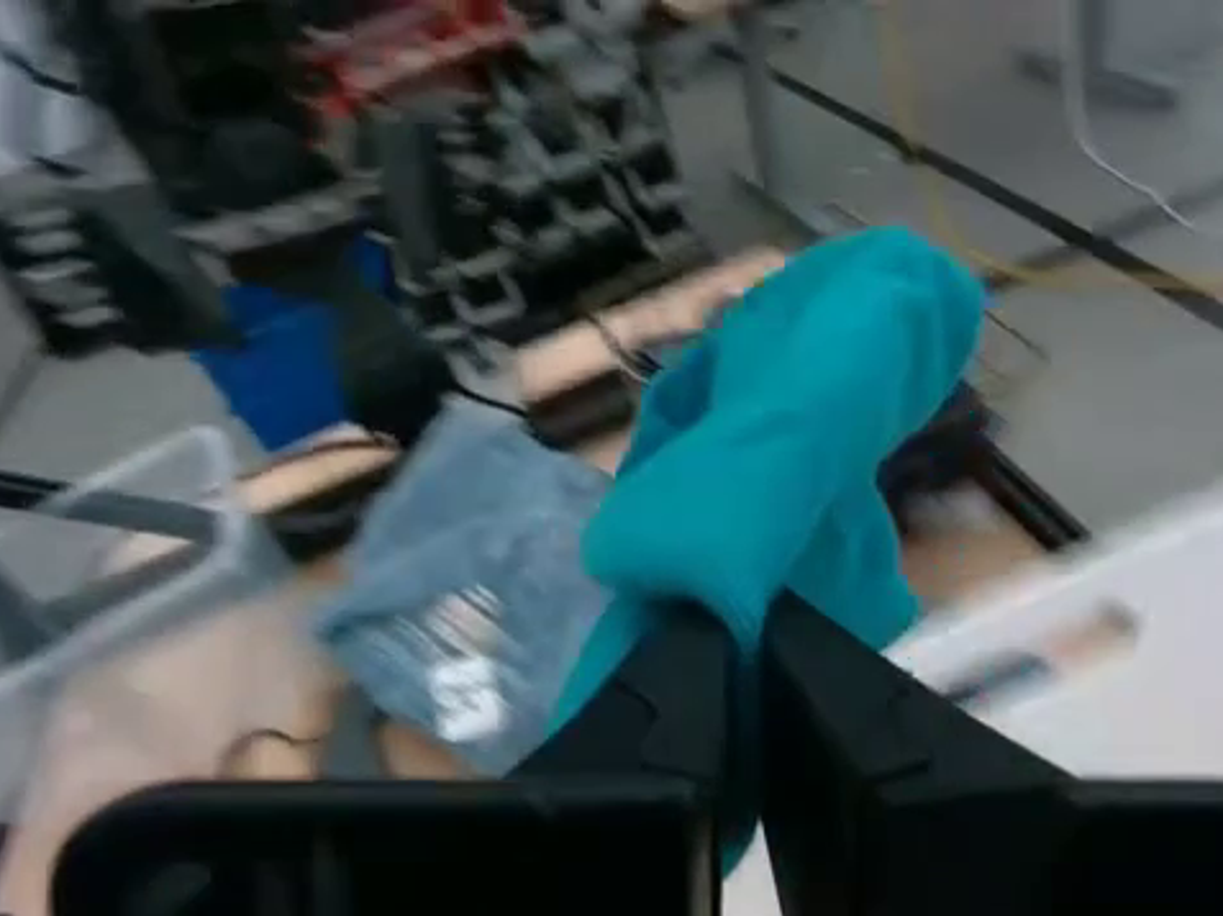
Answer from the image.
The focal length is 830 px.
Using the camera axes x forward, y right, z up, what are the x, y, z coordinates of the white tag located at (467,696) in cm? (49.7, -10.5, -13.9)
